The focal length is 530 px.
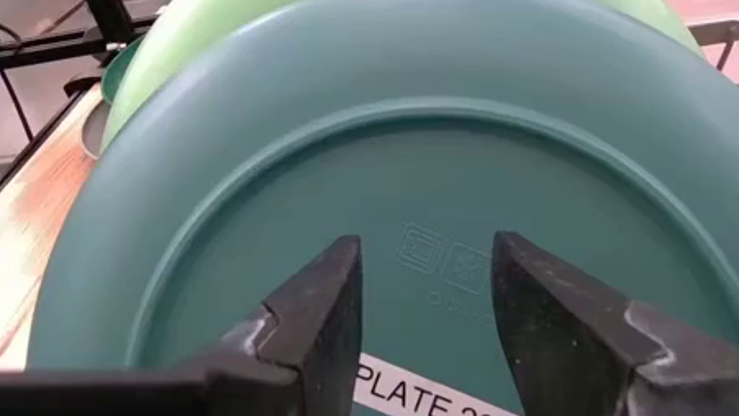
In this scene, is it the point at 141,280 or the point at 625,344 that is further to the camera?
the point at 141,280

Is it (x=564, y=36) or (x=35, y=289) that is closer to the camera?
(x=564, y=36)

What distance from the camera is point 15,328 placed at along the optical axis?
346 mm

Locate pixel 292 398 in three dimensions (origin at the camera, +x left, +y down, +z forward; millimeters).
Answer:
(8, 21, 59)

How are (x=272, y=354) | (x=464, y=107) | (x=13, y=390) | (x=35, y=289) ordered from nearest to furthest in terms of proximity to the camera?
(x=13, y=390)
(x=272, y=354)
(x=464, y=107)
(x=35, y=289)

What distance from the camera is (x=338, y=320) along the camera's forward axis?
80mm

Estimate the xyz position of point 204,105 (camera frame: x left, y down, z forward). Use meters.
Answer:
(0.036, -0.022, 0.115)

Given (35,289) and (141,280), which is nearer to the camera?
(141,280)

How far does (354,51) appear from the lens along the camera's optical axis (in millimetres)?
107

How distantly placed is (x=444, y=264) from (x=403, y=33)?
4.8 cm

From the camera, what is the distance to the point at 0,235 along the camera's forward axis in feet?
1.41

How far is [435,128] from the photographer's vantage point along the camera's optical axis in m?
0.11

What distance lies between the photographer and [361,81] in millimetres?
108

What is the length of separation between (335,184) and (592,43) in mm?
60

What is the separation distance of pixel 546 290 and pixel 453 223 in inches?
1.32

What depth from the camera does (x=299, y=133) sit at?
110 mm

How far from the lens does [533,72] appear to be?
0.340 ft

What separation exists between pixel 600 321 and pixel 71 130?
60.9 centimetres

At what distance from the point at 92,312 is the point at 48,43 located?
0.85m

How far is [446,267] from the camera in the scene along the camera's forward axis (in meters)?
0.11

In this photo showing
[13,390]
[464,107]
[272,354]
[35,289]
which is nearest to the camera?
[13,390]

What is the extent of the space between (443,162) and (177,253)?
0.06 metres

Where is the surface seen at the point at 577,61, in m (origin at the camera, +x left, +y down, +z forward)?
(-0.042, -0.029, 0.104)
